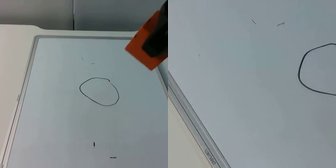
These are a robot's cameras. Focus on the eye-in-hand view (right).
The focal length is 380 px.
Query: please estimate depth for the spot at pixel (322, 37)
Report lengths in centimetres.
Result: roughly 56.2 centimetres
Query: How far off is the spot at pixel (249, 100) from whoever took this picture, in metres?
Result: roughly 0.489 metres
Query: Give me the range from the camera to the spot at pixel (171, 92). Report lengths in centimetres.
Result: roughly 49.3 centimetres
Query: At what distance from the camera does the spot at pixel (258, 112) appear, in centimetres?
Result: roughly 47.8 centimetres
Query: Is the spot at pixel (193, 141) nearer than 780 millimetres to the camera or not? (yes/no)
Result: yes
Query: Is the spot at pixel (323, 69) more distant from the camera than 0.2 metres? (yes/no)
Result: yes
